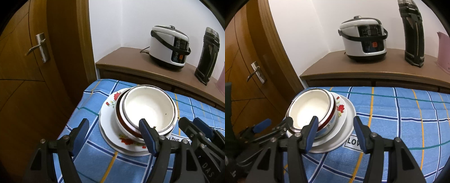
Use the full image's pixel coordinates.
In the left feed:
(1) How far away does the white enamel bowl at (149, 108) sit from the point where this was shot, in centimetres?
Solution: Approximately 18 cm.
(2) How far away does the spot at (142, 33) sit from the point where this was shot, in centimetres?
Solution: Approximately 50 cm.
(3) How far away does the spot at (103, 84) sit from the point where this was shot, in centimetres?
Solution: Approximately 33 cm.
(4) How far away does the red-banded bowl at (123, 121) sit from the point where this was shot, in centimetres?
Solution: Approximately 13 cm.
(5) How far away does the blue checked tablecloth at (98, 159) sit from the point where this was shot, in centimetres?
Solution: Approximately 15 cm.
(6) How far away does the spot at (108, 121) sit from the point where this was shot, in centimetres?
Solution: Approximately 18 cm.
